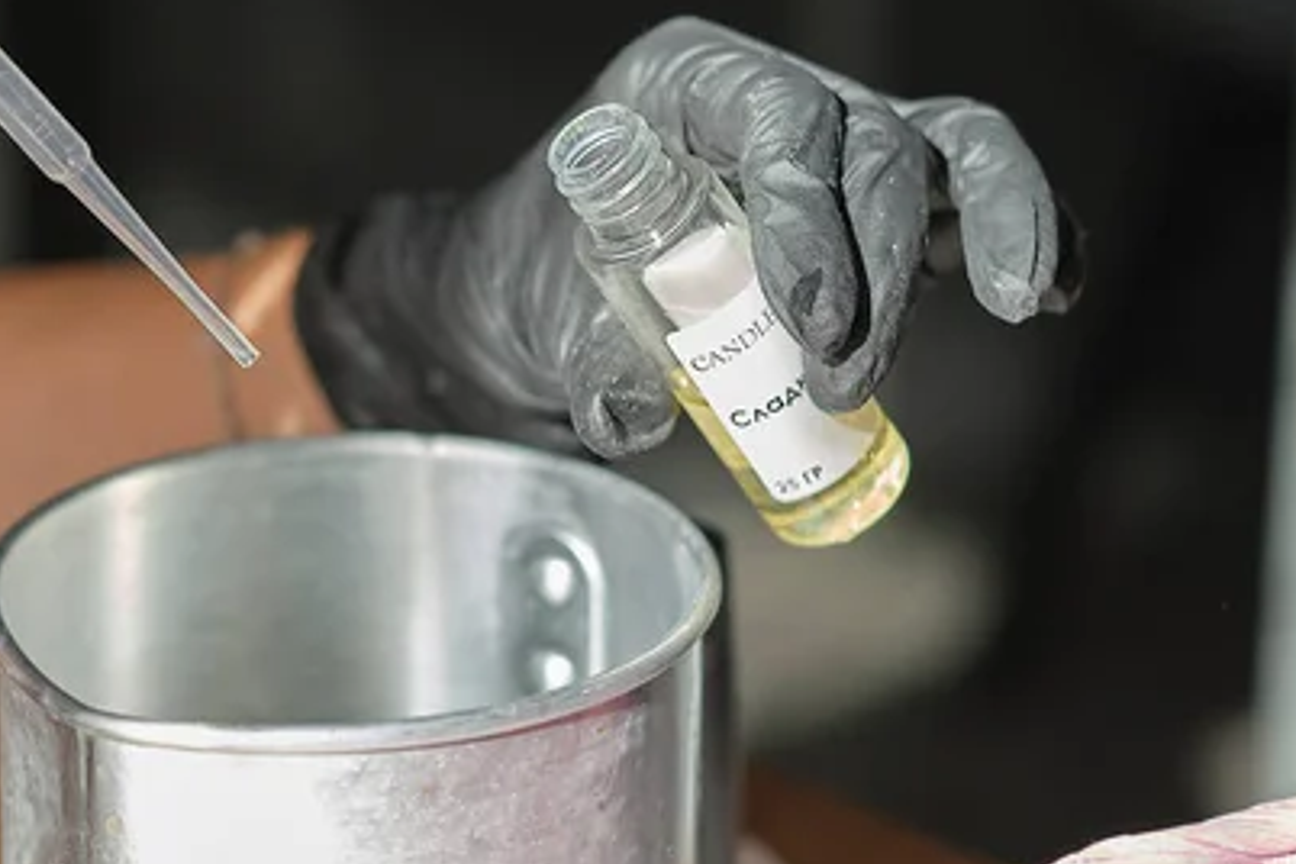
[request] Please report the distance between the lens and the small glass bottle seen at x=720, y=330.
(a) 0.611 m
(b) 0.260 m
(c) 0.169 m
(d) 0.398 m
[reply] a
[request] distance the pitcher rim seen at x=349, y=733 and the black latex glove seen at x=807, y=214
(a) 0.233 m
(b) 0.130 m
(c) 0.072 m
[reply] b
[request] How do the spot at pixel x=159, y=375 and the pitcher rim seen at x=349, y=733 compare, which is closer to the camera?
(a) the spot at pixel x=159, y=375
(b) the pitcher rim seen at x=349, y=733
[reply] b
